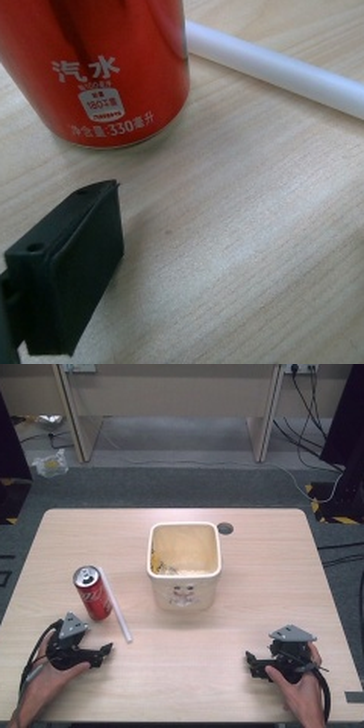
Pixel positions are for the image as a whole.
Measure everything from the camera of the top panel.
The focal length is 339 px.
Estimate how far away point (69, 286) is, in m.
0.064
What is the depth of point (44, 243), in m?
0.061
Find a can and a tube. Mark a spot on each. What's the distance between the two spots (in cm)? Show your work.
Can: pixel (89, 61), depth ≈ 8.6 cm
Tube: pixel (316, 84), depth ≈ 12.9 cm
Difference across the image ≈ 7.0 cm
Depth difference = 12.9 − 8.6 = 4.3 cm
Straight-line distance = √(difference across the image² + depth difference²) = √(7.0² + 4.3²) = 8.2 cm
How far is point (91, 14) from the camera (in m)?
0.076
